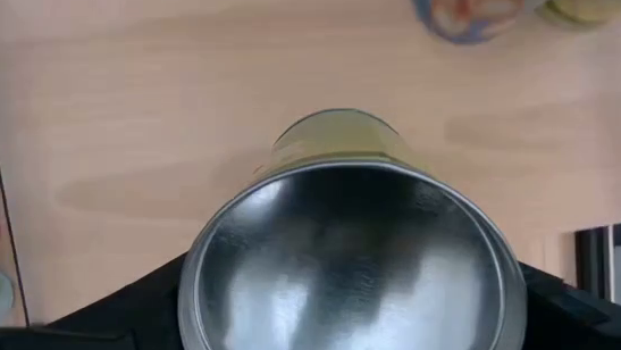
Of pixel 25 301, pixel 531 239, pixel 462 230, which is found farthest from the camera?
pixel 531 239

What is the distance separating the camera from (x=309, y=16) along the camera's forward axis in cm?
22.5

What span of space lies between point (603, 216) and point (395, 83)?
159 mm

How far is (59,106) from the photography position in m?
0.212

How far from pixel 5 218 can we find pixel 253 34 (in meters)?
0.171

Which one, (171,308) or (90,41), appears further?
(90,41)

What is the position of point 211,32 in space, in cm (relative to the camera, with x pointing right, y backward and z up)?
(-5.9, -22.0, 8.4)

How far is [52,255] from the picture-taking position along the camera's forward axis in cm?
20.8

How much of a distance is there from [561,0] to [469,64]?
0.186 feet

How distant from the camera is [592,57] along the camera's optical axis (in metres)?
0.237

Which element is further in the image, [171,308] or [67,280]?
[67,280]

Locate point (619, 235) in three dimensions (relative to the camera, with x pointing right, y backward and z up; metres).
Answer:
(0.306, -0.366, -0.060)

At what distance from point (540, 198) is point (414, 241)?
20.8 cm

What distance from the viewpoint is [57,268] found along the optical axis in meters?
0.208

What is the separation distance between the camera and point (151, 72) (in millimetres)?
216

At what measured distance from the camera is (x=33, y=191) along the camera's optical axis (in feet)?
0.684

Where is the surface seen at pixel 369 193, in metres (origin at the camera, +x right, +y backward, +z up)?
(0.011, -0.067, -0.003)

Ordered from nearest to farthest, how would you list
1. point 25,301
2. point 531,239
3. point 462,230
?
point 462,230, point 25,301, point 531,239

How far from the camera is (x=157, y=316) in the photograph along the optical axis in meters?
0.064

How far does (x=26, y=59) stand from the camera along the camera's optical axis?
211 millimetres

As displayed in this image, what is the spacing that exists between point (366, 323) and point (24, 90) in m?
0.239

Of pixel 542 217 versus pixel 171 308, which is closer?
pixel 171 308

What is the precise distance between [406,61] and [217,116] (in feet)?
0.392
